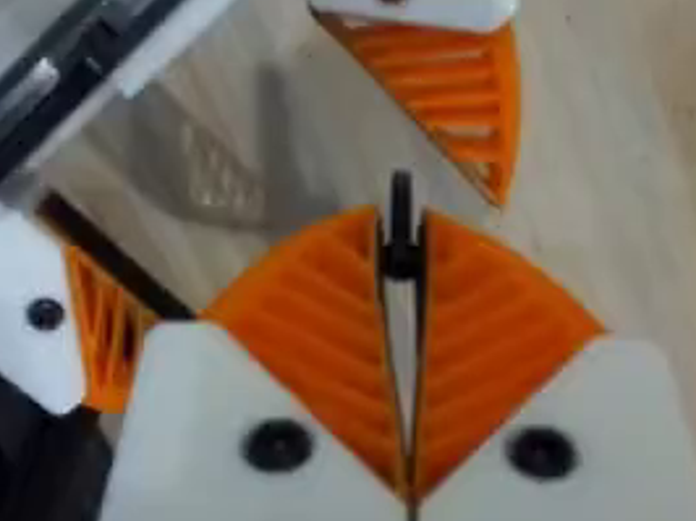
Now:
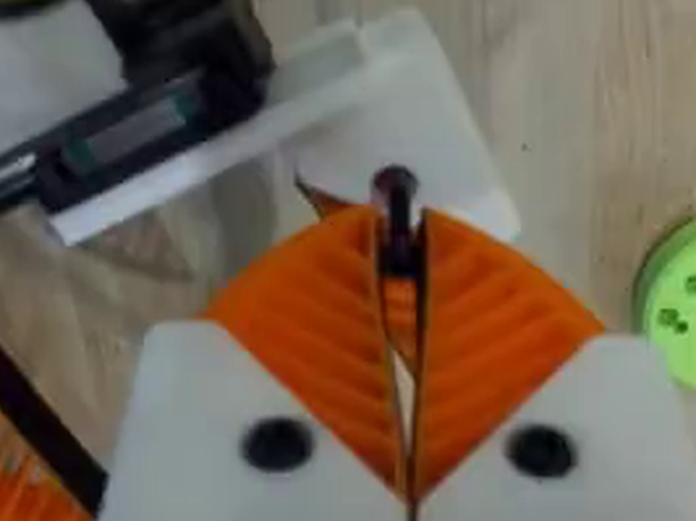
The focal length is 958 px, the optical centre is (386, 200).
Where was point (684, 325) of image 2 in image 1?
out of view
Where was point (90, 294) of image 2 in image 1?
[210, 258]
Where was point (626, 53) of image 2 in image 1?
out of view
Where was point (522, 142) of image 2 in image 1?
[563, 12]
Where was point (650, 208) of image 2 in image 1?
out of view
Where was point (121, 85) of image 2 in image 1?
out of view
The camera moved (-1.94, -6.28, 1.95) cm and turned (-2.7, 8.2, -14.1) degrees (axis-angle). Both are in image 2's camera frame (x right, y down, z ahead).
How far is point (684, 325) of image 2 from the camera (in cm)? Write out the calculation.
Match in image 1: out of view, so can't triangulate
Depth ≈ 42.6 cm
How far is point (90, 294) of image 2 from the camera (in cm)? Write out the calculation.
Match in image 1: (210, 258)
Lens distortion: small
Corrected for the turn = (210, 258) rotated by (2.7, -8.2, 14.1) degrees = (61, 151)
Disparity in y = 151 - 294 = -143 px
Pixels from centre = 151 - 200 = -49 px
Depth = (focal length * move down - pixels from centre * move ahead) / disparity = (958 * (-6.28) - (-49) * 1.95) / (-143) = (-6016.24 - (-95.55)) / (-143) = -5920.69 / (-143) = 41.4 cm
